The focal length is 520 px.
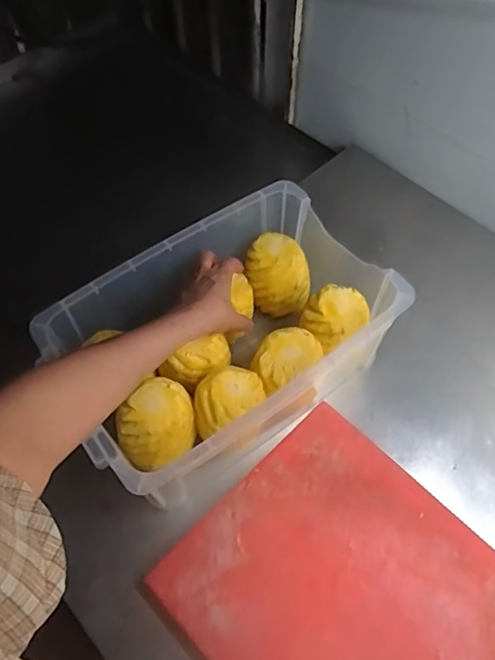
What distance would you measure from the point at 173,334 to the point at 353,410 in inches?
11.45

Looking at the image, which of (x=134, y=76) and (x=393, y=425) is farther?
(x=134, y=76)

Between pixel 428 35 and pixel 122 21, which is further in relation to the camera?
pixel 122 21

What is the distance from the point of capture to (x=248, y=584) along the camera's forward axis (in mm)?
564

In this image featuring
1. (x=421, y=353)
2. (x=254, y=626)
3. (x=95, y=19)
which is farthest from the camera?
(x=95, y=19)

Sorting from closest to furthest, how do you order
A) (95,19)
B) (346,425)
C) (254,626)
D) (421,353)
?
(254,626) < (346,425) < (421,353) < (95,19)

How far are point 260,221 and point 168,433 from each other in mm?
302

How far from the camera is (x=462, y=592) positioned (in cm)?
55.3

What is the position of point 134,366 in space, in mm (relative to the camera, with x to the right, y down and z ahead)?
(-101, 33, 465)

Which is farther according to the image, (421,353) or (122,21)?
(122,21)

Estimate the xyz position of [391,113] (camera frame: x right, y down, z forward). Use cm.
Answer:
(24.3, -36.7, 88.1)

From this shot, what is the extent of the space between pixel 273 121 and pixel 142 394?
2.735 feet

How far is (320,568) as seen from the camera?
0.569 meters

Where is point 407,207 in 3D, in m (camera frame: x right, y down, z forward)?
(0.262, -0.200, 0.852)

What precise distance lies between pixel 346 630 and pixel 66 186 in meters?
1.148

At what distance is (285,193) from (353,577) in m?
0.469

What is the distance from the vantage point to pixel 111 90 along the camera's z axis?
1.223 m

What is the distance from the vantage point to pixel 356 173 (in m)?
0.879

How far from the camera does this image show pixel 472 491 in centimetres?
63.0

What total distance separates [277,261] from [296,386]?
0.678 ft

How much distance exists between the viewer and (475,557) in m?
0.569

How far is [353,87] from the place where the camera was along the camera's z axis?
2.944ft

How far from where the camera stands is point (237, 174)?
1265mm
